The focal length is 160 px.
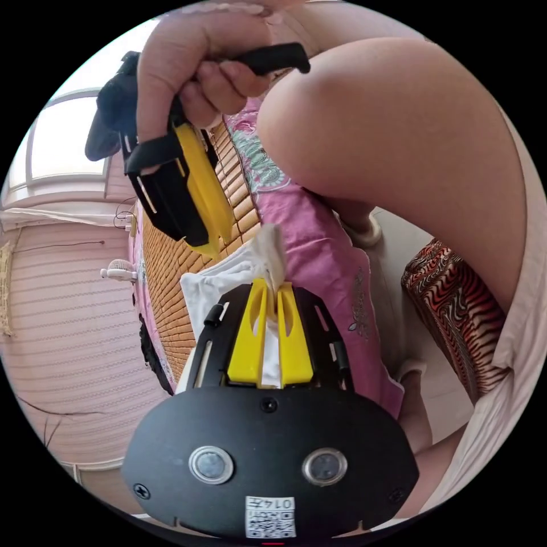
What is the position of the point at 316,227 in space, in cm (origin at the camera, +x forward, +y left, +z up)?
(22.8, -6.2, 7.8)

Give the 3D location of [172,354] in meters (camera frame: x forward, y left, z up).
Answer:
(0.648, 0.509, -0.372)

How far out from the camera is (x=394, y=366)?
63.3cm

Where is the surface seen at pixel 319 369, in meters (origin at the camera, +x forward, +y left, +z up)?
(0.062, -0.019, -0.039)

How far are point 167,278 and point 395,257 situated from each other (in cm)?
97.5

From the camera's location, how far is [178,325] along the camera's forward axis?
51.8 centimetres

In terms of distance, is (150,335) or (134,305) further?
(134,305)

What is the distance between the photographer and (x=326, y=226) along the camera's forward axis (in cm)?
23.5

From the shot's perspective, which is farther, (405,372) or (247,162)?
(405,372)

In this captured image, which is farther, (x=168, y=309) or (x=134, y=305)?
(x=134, y=305)

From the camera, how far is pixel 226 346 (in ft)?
0.230

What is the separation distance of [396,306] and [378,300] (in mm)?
98

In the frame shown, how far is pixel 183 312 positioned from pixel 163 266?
23.7cm

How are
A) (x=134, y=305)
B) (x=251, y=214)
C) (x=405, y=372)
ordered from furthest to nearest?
(x=134, y=305) > (x=405, y=372) > (x=251, y=214)

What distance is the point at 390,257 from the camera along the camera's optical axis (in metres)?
0.635

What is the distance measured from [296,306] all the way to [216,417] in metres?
0.072

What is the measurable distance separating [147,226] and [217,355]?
3.435 ft

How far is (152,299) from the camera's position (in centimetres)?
74.8

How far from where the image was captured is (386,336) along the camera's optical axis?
0.665 meters

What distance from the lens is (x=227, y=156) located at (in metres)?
0.279

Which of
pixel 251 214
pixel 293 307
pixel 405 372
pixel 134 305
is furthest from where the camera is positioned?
pixel 134 305

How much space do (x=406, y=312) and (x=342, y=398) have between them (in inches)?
32.50

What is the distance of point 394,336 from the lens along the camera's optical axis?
25.17 inches
